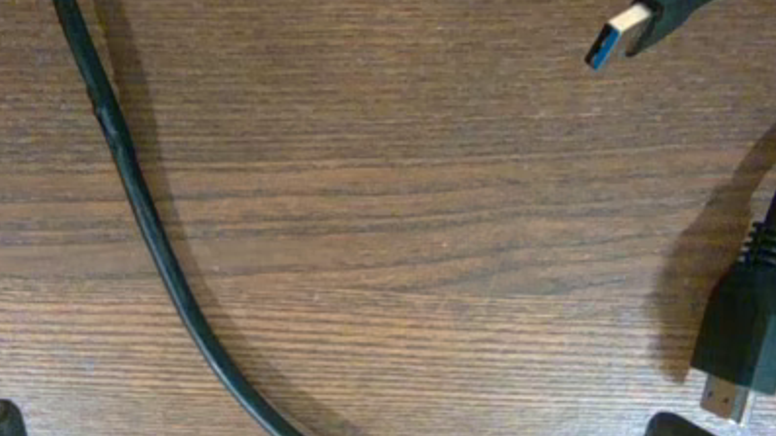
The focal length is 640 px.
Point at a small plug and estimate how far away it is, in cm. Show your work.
Pixel: (749, 313)
Edges: (723, 415), (773, 228)
Size in the image = sqrt((773 - 723)**2 + (415 - 228)**2) = 194 px
True size ~ 5.1 cm
Distance from the camera = focal length * true size / size in the image = 640 * 5.1 / 194 = 16.8 cm
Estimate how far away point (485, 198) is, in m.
0.173
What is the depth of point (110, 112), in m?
0.168
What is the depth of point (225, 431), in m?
0.177
